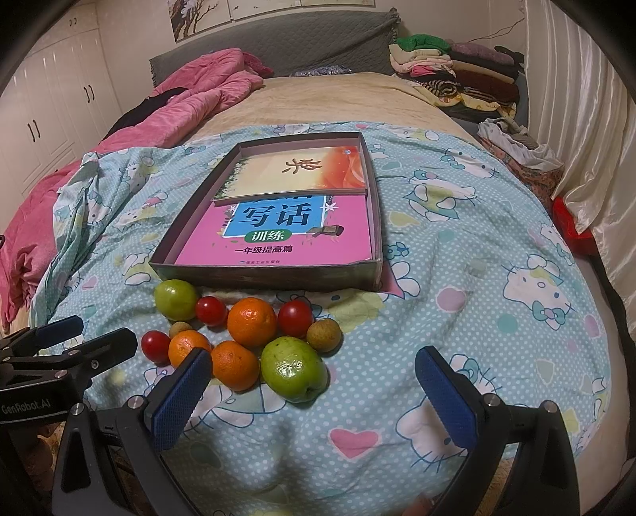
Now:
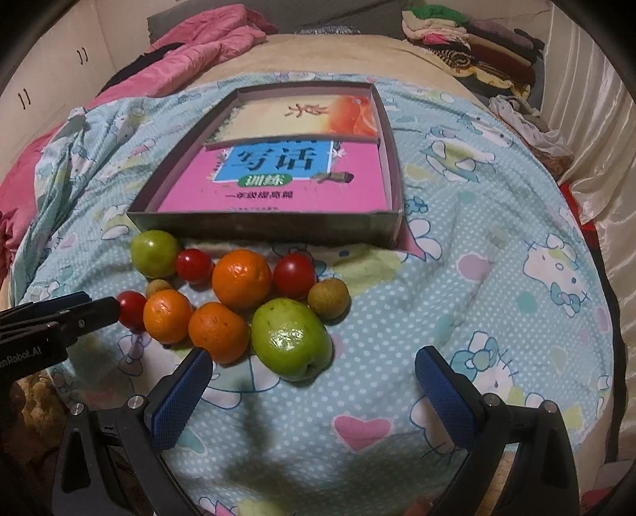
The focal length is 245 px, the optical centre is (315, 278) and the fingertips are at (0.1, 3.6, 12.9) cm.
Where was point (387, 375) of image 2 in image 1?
[373, 394]
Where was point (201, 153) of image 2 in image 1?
[210, 208]
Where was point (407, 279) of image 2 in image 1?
[388, 315]
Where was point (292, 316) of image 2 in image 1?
[293, 350]
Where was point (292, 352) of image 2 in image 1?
[294, 378]
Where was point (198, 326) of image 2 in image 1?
[217, 360]
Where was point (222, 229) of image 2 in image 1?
[233, 280]
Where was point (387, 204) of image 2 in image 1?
[371, 253]
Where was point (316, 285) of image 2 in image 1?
[313, 325]
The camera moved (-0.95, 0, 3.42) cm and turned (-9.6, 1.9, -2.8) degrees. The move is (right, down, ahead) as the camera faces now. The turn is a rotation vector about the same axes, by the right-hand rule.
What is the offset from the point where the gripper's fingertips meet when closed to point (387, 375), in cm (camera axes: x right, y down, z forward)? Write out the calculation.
In image 1: (373, 394)
Lens distortion: noticeable, but triangulation still works here
Corrected for the turn = (373, 394) rotated by (9.6, -1.9, 2.8) degrees = (357, 349)
Shift in x = 357 - 387 = -30 px
Pixels from centre = 357 - 315 = 42 px
Depth = (focal length * move right - pixels from centre * move ahead) / shift = (245 * (-0.95) - 42 * 3.42) / (-30) = (-232.75 - 143.64) / (-30) = -376.39 / (-30) = 12.5 cm
Right of the camera: about 4.1 cm
Down from the camera: about 5.5 cm
Offset = (right, down, depth) - fingertips = (4.1, 5.5, 12.5) - (0.1, 3.6, 12.9) = (4.0, 1.9, -0.4) cm
If I closed now, would that point be between the fingertips? maybe
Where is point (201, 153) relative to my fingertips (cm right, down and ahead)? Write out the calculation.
In image 1: (210, 208)
Lens distortion: too large to triangulate
Depth by eye: about 24.3 cm
Right of the camera: about -13.8 cm
Down from the camera: about -15.1 cm
Offset = (right, down, depth) - fingertips = (-13.8, -15.1, 24.3) - (0.1, 3.6, 12.9) = (-13.9, -18.7, 11.4) cm
If I closed now, would that point be between the fingertips? no
